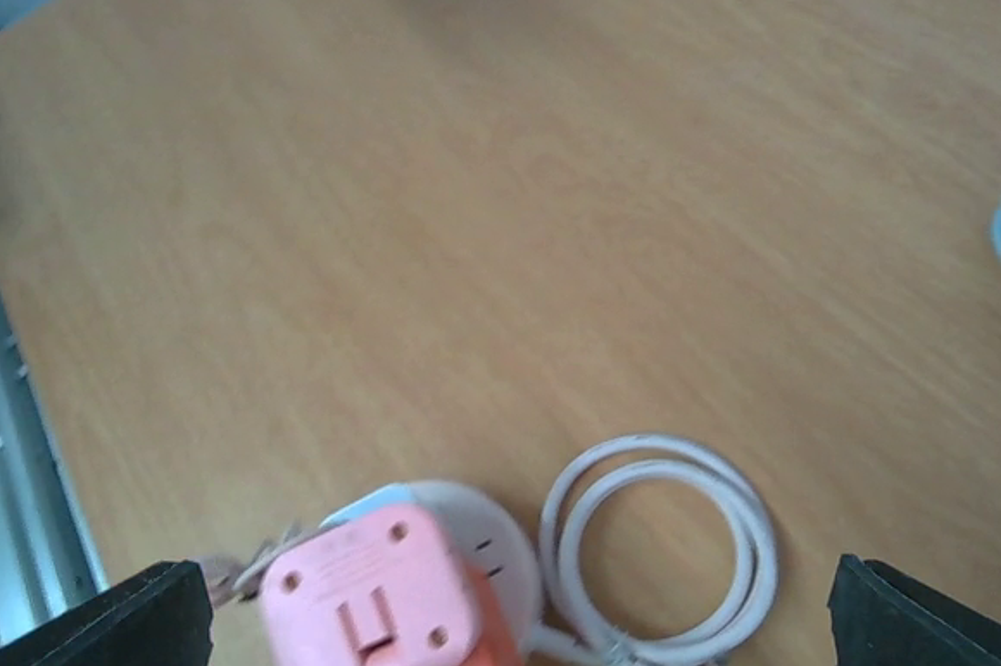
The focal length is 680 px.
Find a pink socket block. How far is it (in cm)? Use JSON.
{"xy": [370, 611], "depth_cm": 21.9}
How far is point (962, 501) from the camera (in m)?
0.295
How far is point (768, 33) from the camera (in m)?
0.424
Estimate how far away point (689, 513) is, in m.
0.317
